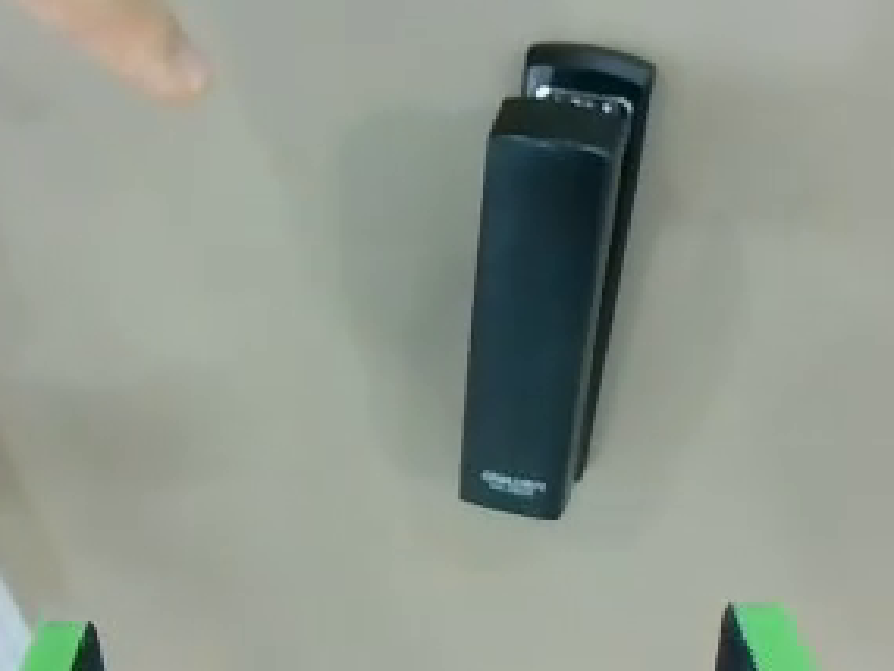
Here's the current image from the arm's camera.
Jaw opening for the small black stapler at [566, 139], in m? 0.032 metres
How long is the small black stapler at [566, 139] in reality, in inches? 4.7 inches
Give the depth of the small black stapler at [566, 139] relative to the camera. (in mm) 234 millimetres
